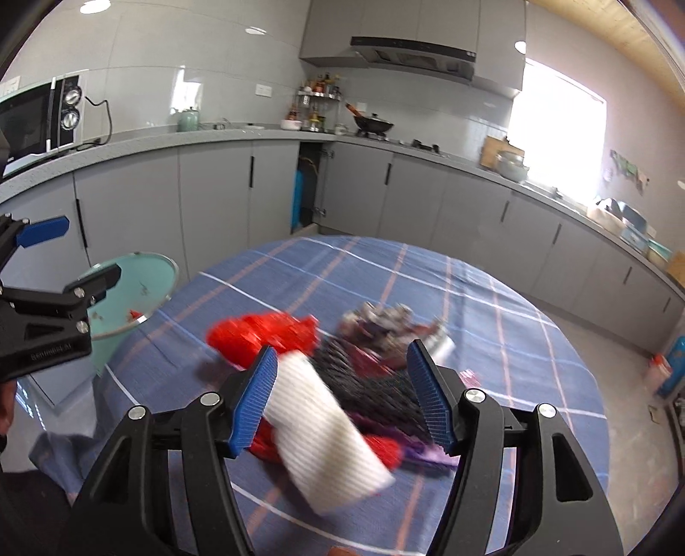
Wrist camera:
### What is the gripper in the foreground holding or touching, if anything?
Apparently nothing; its jaws are open

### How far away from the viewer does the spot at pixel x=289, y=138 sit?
4.0 ft

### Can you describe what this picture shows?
A gripper with blue pads is over a table with a blue plaid cloth and a pile of crumpled items in a kitchen with grey cabinets, while part of another gripper shows at the left.

